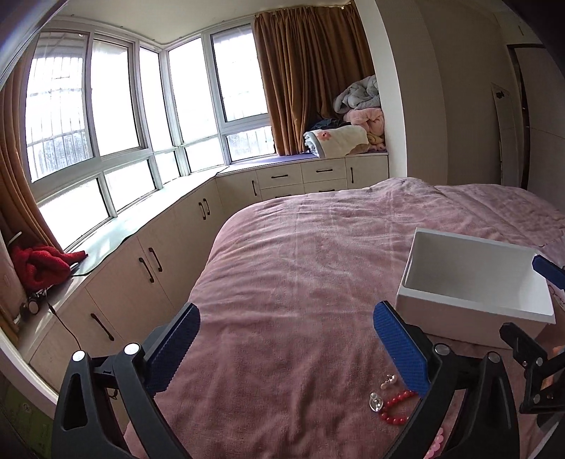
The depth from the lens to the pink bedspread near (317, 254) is 52cm.
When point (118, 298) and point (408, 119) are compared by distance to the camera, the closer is point (118, 298).
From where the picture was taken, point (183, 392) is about 25cm away.
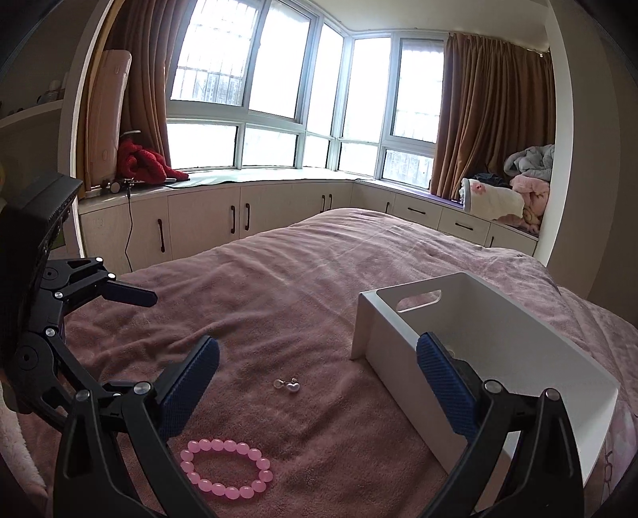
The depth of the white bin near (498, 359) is 24cm.
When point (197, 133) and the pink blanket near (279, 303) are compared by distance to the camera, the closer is the pink blanket near (279, 303).
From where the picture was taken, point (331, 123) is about 234cm away.
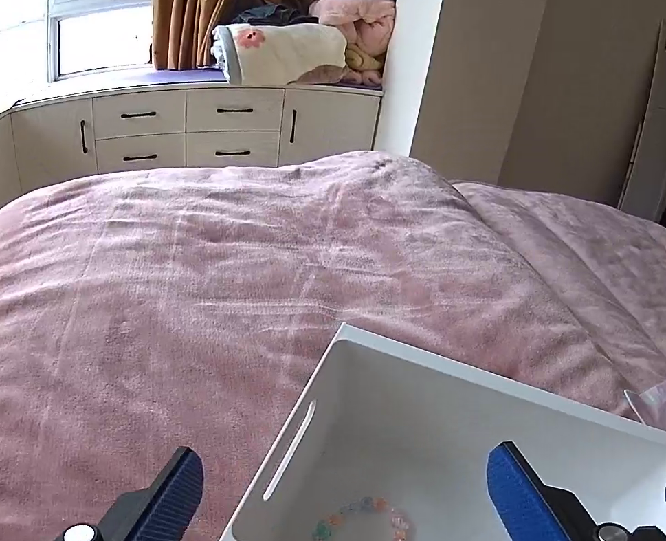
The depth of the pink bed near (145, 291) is 43cm.
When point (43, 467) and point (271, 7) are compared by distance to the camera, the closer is point (43, 467).
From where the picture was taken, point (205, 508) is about 26cm away.
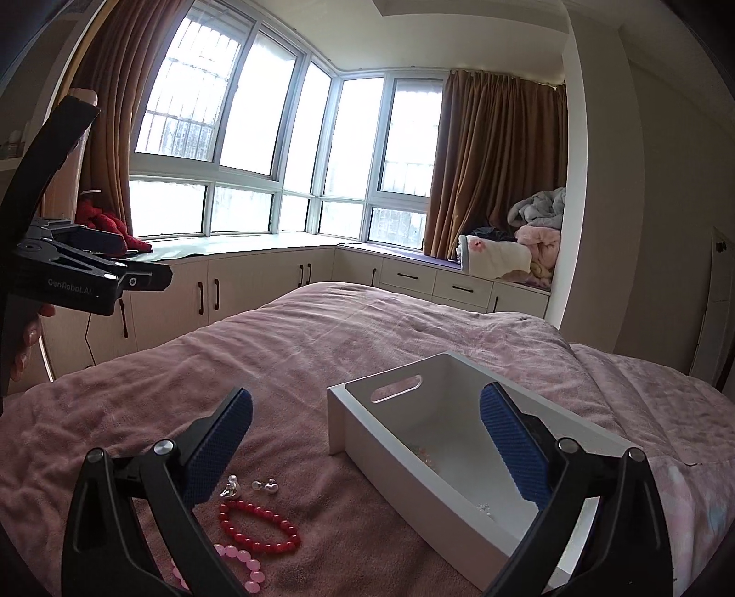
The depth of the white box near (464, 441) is 33cm.
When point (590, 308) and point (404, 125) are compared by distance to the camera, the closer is point (590, 308).
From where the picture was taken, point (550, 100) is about 146cm away.
